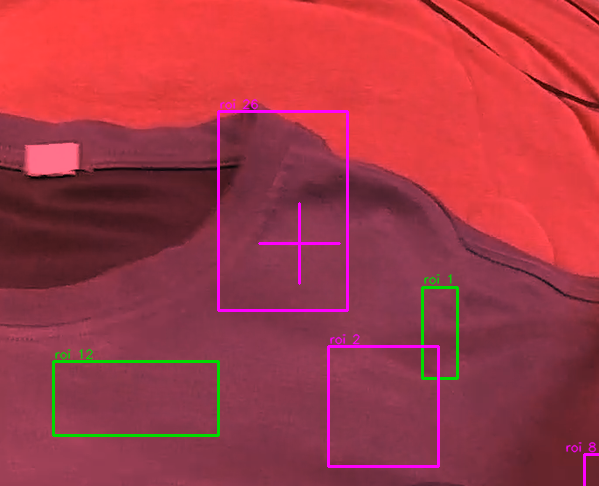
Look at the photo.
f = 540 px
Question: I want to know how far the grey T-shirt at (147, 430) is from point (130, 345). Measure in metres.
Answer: 0.031 m

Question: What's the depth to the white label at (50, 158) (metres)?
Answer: 0.209 m

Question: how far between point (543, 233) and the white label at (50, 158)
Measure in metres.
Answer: 0.247 m

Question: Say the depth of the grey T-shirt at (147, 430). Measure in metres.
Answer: 0.159 m

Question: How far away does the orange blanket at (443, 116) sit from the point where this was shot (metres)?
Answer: 0.284 m

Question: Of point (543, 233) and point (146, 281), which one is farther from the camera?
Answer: point (543, 233)

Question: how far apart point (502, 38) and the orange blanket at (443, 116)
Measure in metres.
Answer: 0.110 m

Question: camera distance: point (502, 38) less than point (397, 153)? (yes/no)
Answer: no

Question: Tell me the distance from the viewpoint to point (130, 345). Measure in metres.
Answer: 0.175 m

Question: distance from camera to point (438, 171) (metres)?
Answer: 0.270 m

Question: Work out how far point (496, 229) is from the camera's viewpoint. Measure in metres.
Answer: 0.264 m

